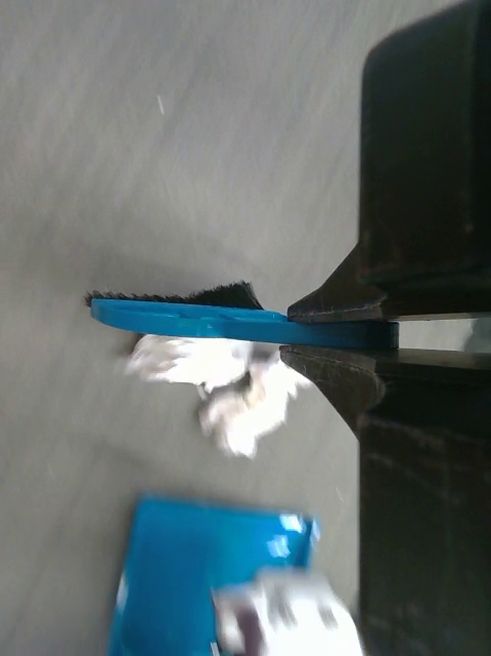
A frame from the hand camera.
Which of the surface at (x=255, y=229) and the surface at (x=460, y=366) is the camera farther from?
the surface at (x=255, y=229)
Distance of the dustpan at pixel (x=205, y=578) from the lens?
10.3 in
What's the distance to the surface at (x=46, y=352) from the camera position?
8.6 in
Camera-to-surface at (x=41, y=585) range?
8.9 in
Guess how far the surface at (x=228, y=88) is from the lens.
9.6 in
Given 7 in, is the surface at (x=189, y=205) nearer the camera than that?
no
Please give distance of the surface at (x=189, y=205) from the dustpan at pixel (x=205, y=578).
9.4 in
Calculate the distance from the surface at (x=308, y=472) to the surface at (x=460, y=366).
9.1 in
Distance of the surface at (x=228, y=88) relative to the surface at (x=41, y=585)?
12.3 in
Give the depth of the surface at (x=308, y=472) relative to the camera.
11.2 in
